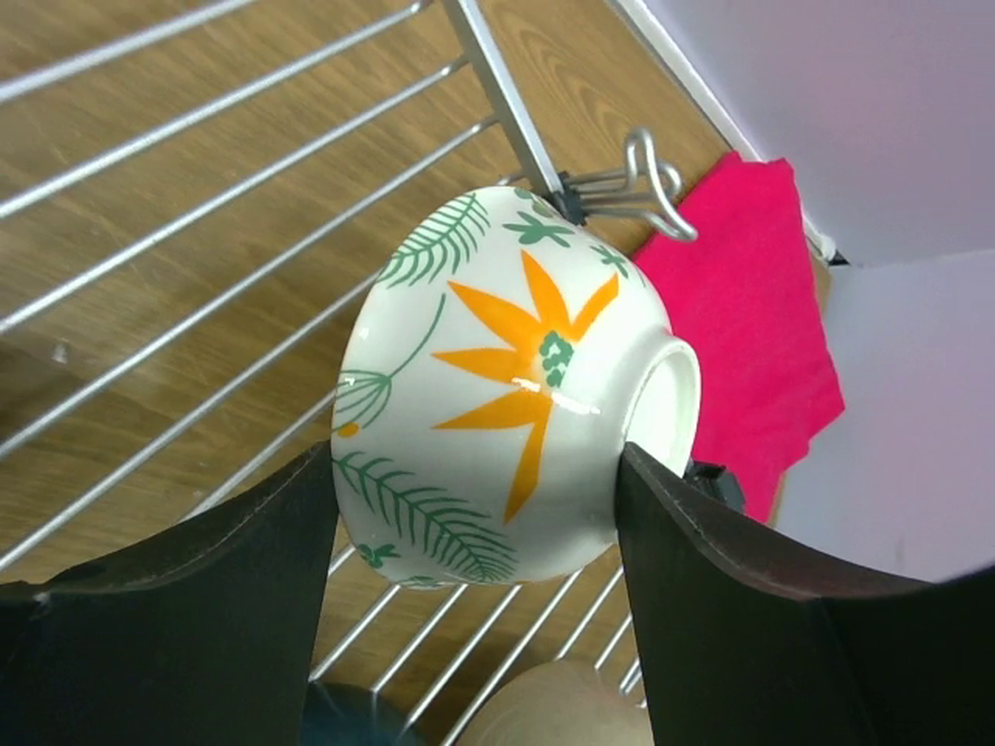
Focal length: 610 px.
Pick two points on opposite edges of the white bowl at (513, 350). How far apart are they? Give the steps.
Actual size ≈ 9.8 cm
Opposite edges: (358, 544), (632, 264)
Size in pixels = sqrt((632 - 358)^2 + (544 - 264)^2) = 392 px
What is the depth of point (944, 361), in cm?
48.8
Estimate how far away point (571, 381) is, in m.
0.133
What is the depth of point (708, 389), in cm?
39.6
